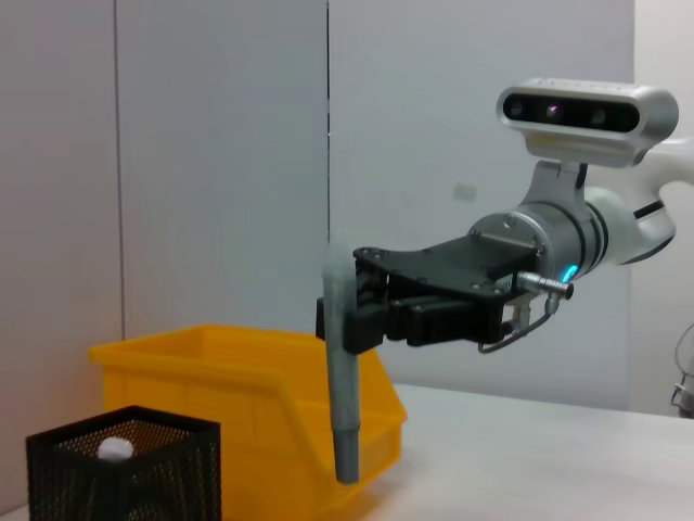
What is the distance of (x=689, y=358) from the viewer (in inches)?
74.05

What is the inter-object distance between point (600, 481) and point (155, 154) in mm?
503

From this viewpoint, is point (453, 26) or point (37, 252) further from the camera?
point (453, 26)

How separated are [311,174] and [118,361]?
466 millimetres

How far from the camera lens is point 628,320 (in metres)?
0.819

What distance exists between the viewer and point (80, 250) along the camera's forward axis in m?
0.566

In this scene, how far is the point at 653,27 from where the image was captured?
2162mm

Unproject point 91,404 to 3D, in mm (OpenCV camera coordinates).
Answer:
(-216, 123, 580)

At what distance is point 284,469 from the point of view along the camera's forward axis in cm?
45.5

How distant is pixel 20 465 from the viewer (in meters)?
0.519

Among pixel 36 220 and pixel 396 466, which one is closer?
pixel 36 220

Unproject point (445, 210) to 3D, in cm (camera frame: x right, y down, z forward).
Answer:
(14.3, -7.3, 89.9)

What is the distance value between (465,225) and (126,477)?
0.656 metres

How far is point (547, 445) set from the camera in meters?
0.667

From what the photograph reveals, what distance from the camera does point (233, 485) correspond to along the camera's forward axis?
481 mm

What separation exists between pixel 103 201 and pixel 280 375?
0.835 feet

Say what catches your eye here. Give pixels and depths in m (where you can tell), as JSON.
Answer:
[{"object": "pen holder", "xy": [125, 479], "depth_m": 0.310}, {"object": "knife", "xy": [342, 380]}]

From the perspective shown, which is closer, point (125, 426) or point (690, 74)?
point (125, 426)
